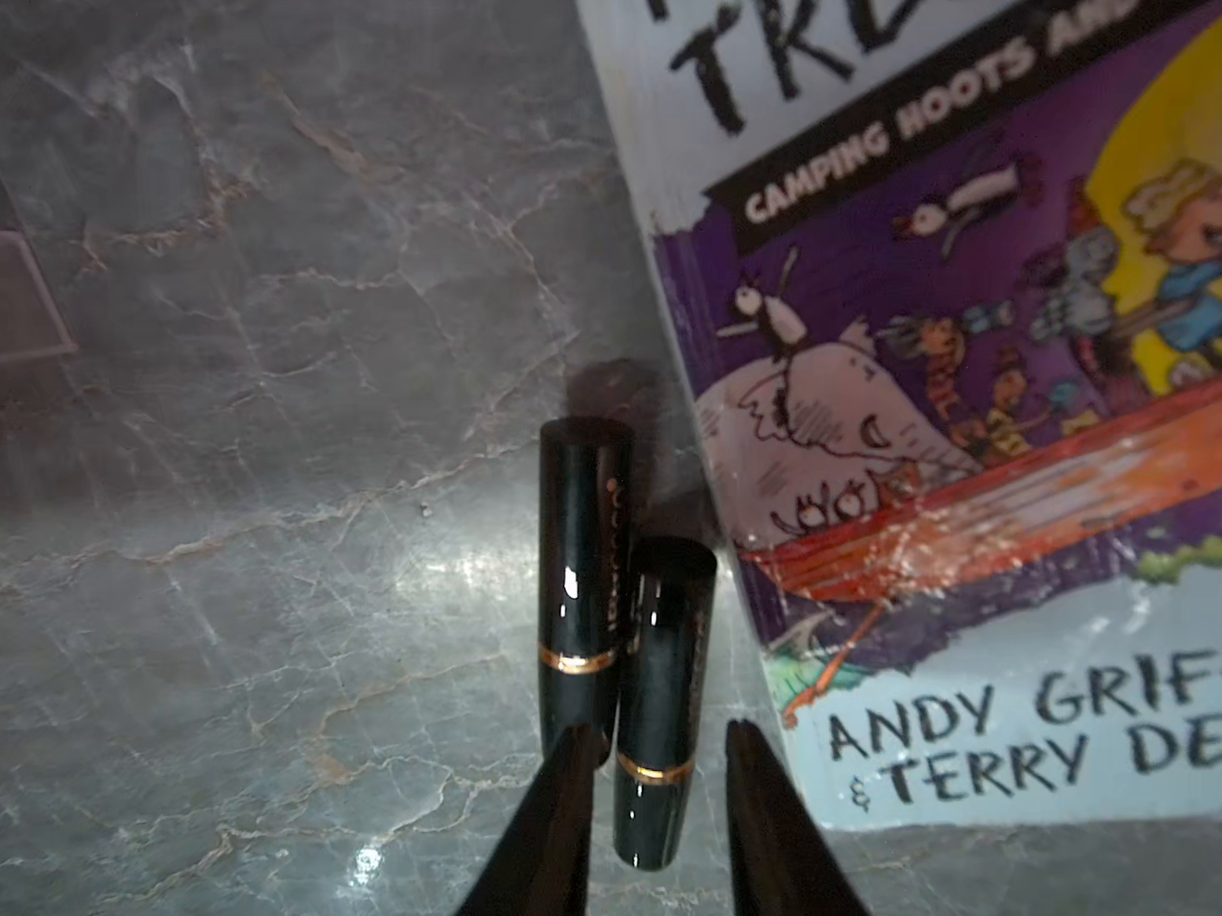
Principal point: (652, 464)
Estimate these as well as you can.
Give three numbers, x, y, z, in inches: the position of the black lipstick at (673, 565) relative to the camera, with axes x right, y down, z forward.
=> [0.2, 0.9, 4.6]
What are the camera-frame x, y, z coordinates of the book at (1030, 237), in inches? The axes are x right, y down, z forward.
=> [2.3, -1.2, 3.2]
